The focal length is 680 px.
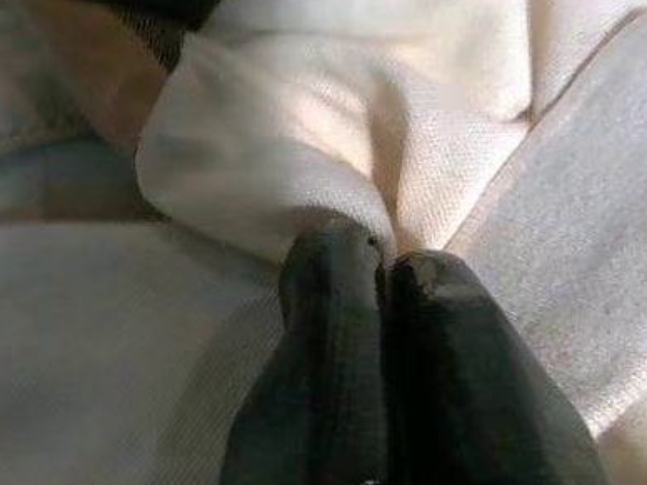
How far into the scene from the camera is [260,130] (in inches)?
4.34

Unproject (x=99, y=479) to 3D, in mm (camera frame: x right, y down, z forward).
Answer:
(-28, 30, 86)

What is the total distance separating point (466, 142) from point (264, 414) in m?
0.060

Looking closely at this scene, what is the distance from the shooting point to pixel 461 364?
6.7 cm

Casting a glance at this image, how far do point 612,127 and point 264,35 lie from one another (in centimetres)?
6.1

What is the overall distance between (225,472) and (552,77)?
84 mm

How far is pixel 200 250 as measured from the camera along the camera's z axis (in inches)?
4.27

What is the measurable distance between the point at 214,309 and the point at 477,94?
5.6 cm

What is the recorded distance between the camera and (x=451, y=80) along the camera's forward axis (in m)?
0.114

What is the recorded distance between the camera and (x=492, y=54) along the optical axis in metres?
0.112

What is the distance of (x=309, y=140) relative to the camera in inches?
4.30

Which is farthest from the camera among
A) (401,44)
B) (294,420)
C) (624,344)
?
(401,44)

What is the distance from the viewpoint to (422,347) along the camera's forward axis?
0.070 metres

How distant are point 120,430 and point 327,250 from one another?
0.037 metres

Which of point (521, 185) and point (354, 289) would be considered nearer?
point (354, 289)

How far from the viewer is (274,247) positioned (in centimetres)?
10.1

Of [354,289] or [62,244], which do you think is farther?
[62,244]

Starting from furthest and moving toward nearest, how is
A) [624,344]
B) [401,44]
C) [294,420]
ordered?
[401,44] > [624,344] > [294,420]

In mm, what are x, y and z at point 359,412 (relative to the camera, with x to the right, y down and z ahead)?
(3, 15, 62)

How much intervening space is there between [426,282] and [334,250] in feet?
0.042

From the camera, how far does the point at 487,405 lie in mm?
63

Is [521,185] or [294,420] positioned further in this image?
[521,185]

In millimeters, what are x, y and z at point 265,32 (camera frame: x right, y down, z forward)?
(-11, -38, 119)
